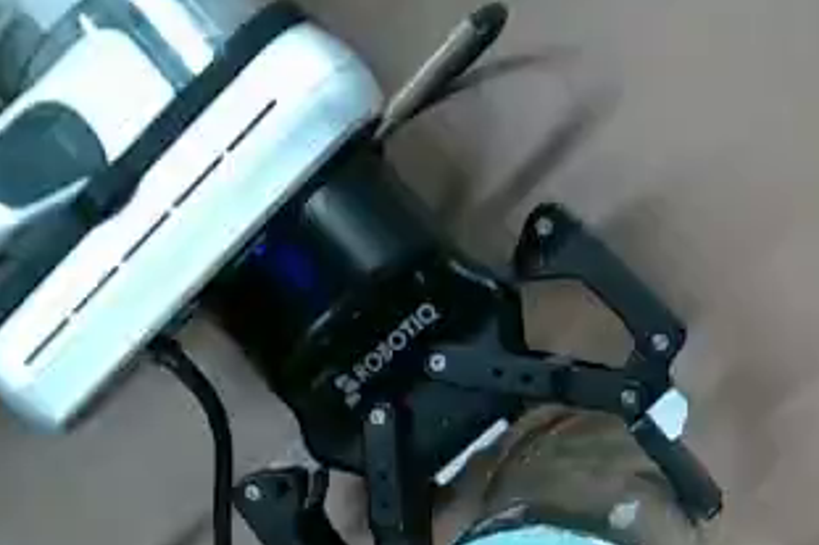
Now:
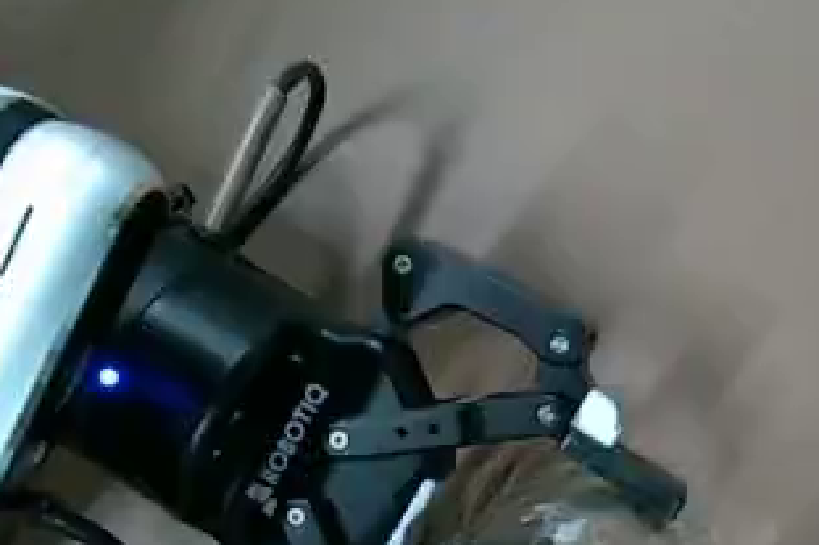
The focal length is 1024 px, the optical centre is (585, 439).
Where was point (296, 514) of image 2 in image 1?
[377, 415]
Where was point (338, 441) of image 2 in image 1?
[437, 363]
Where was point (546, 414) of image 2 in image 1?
[628, 397]
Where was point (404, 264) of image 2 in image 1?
[545, 227]
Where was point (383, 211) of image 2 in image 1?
[512, 155]
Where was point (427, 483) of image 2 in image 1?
[502, 422]
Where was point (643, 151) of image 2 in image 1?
[766, 178]
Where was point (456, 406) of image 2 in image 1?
[552, 366]
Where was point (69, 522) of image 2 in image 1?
[182, 366]
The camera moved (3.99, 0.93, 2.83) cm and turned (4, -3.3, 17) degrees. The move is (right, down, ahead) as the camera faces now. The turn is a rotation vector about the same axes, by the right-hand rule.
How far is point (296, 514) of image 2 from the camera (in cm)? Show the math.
Match in image 1: (377, 415)
Lens distortion: small
Corrected for the turn = (377, 415) rotated by (-4, 3.3, -17) degrees = (449, 538)
Parallax in x = 449 - 296 = 153 px
Pixels from centre = 449 - 585 = -136 px
Depth = (focal length * move right - pixels from centre * move ahead) / parallax = (1024 * 3.99 - (-136) * 2.83) / 153 = (4085.76 - (-384.88)) / 153 = 4470.64 / 153 = 29.2 cm
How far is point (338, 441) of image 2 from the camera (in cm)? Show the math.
Match in image 1: (437, 363)
Lens distortion: small
Corrected for the turn = (437, 363) rotated by (-4, 3.3, -17) degrees = (491, 471)
Parallax in x = 491 - 338 = 153 px
Pixels from centre = 491 - 585 = -94 px
Depth = (focal length * move right - pixels from centre * move ahead) / parallax = (1024 * 3.99 - (-94) * 2.83) / 153 = (4085.76 - (-266.02)) / 153 = 4351.78 / 153 = 28.4 cm
